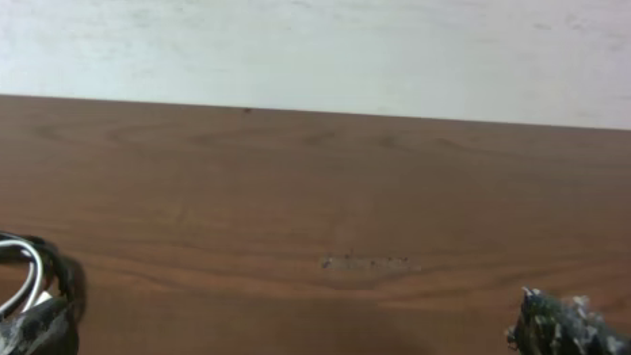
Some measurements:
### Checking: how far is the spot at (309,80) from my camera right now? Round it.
60 cm

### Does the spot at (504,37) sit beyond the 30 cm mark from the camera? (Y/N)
Y

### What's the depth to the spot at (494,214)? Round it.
43 cm

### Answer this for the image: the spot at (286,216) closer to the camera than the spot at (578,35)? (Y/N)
Y

